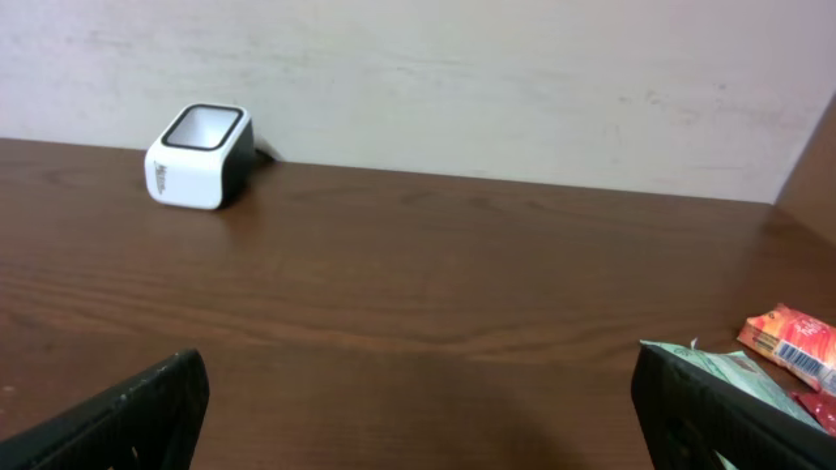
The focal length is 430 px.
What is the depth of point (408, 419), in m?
0.275
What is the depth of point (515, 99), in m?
0.570
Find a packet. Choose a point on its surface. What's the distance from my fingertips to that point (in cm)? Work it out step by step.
Where the fingertips would meet: pixel (413, 388), depth ≈ 9.5 cm
Packet: pixel (793, 338), depth ≈ 33.6 cm
Forward = object depth − fingertip depth = 33.6 − 9.5 = 24.1 cm
Right of the fingertips ≈ 30.4 cm
Down from the fingertips ≈ 5.0 cm
Straight-line distance = √(forward² + right² + down²) = √(24.1² + 30.4² + 5.0²) = 39.1 cm
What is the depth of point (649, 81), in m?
0.556
